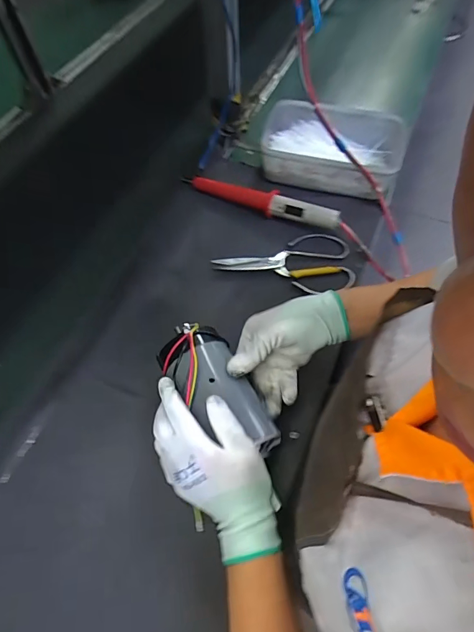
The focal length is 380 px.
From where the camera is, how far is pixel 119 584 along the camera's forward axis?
0.380m

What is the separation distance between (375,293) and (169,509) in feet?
1.087

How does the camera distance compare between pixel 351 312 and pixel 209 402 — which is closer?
pixel 209 402

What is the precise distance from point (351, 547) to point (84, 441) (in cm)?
34.0

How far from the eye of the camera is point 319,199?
0.664 meters

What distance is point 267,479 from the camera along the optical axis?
36.8 cm

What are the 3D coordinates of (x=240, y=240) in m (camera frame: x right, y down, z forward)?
(0.005, -0.119, 0.601)

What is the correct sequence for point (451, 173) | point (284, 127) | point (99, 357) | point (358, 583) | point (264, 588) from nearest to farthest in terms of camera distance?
1. point (358, 583)
2. point (264, 588)
3. point (99, 357)
4. point (284, 127)
5. point (451, 173)

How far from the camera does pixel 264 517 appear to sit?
0.354 metres

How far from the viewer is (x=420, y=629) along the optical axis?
16.7 centimetres

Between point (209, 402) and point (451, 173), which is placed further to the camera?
point (451, 173)

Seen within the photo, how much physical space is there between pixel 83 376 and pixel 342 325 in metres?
0.340

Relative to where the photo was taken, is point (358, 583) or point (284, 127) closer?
point (358, 583)

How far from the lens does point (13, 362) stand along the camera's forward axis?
0.518 m

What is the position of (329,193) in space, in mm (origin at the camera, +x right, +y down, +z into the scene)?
(160, -211, 661)

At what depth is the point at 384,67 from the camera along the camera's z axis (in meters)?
1.255

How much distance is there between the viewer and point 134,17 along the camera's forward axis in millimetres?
1192

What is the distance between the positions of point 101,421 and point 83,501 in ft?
0.299

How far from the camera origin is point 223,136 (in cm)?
72.2

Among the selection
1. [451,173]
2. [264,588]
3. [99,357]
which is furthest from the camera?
[451,173]

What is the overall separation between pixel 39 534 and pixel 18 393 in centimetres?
17.3

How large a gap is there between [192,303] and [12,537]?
348mm

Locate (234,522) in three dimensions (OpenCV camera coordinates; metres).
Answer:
(-0.003, 0.193, 0.356)
